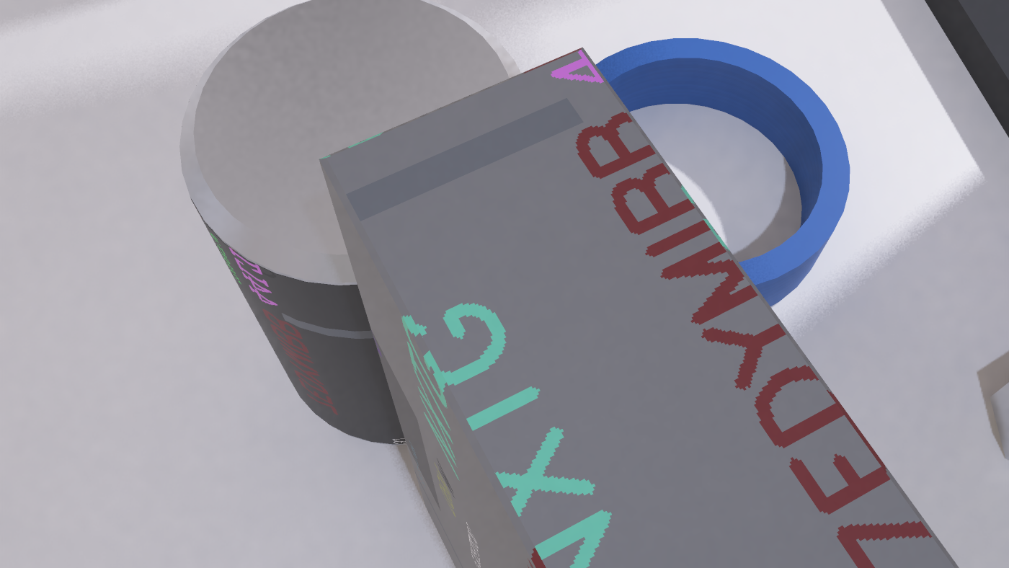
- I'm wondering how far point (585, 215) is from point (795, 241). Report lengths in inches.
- About 7.3 in
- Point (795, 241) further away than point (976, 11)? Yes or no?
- No
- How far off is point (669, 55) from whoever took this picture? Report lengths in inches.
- About 12.5 in
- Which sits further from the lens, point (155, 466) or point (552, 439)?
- Point (155, 466)
